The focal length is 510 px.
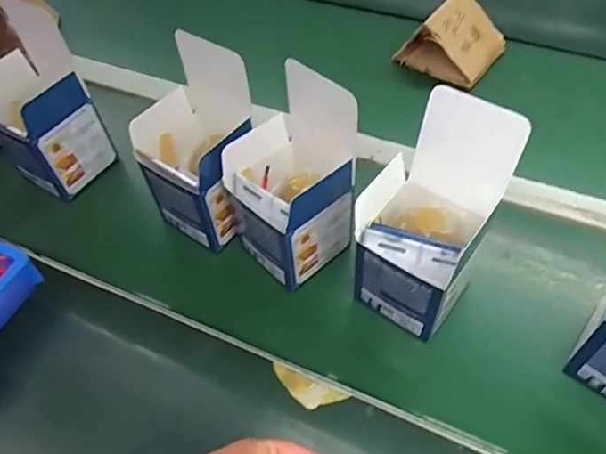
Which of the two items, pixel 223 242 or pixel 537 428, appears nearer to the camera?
pixel 537 428

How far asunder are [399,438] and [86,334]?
0.286 meters

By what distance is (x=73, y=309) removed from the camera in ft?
1.531

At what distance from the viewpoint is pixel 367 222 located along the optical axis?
0.419m

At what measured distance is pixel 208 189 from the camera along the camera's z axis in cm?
46.2

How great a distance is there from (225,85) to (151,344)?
0.244 m

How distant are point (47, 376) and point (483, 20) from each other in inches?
25.09

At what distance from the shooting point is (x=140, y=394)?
1.483 feet

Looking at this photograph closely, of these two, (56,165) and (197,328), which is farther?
(56,165)

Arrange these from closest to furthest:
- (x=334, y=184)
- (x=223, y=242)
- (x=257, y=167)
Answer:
(x=334, y=184) < (x=257, y=167) < (x=223, y=242)

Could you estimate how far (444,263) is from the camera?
401mm

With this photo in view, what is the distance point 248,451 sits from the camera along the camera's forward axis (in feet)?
1.152

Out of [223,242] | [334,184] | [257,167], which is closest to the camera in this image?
[334,184]

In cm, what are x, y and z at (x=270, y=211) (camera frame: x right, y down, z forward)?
(-2.8, -1.4, 44.3)

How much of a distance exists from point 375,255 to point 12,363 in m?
0.325

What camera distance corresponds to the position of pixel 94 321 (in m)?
0.467

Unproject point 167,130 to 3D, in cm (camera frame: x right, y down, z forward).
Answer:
(-13.0, -9.3, 49.3)

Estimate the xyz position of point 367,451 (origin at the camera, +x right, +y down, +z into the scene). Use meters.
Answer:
(0.050, 0.175, 0.395)

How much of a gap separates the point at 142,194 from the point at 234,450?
0.344m

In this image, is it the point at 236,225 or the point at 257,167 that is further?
the point at 236,225

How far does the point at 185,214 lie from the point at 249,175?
0.260 ft

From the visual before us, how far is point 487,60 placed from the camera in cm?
65.5

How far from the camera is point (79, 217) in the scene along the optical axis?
22.81 inches
